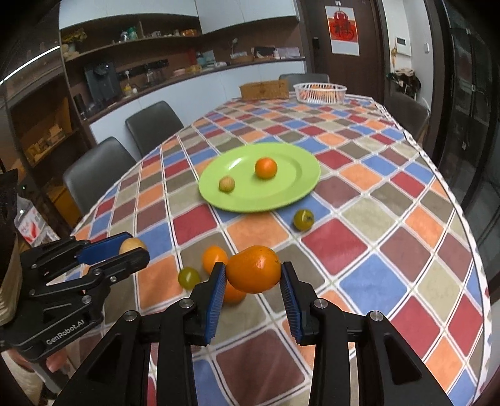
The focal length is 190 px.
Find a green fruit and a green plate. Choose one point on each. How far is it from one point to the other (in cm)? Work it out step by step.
Green fruit: at (188, 278), depth ≈ 19.9 cm
Green plate: at (297, 175), depth ≈ 32.6 cm
Difference across the image ≈ 20.5 cm
Depth difference = 32.6 - 19.9 = 12.7 cm
Total distance = √(difference across the image² + depth difference²) = √(20.5² + 12.7²) = 24.1 cm
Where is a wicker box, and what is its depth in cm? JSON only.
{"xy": [273, 89], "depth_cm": 83.4}
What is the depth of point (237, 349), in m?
0.155
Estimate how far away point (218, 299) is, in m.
0.088
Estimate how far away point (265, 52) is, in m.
1.521
